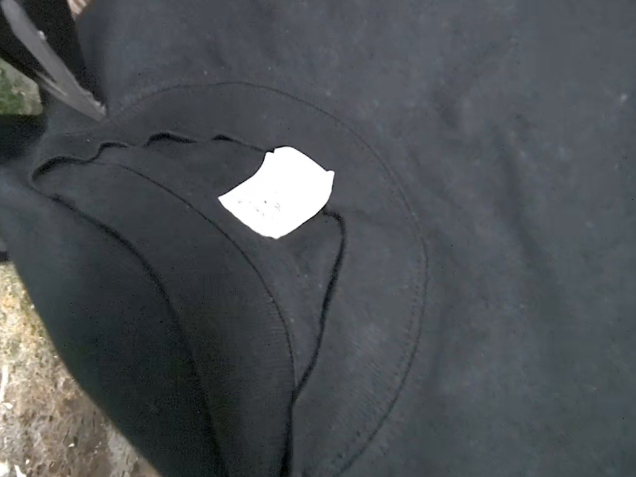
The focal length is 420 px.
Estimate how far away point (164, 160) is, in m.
0.170
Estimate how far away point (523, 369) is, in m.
0.135
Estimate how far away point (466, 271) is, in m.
0.139
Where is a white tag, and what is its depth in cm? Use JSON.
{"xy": [274, 190], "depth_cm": 15.8}
